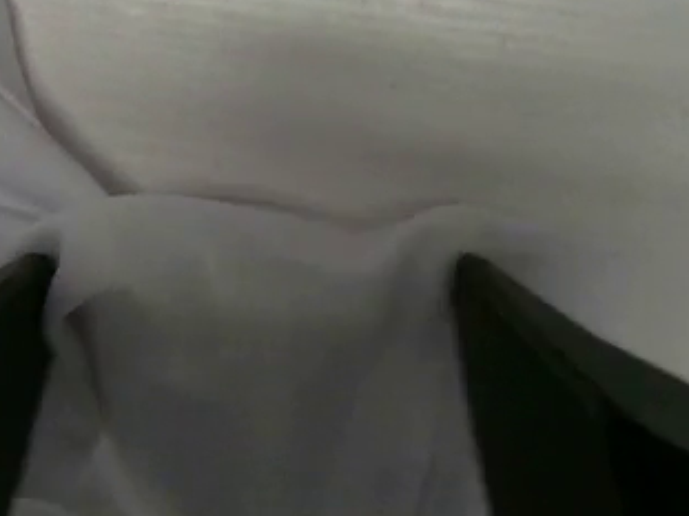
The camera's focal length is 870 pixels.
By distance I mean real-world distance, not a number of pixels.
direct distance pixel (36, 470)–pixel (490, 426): 90 millimeters
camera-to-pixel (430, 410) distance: 168 millimeters
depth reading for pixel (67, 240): 156 millimeters
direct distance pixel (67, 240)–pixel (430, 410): 75 millimeters
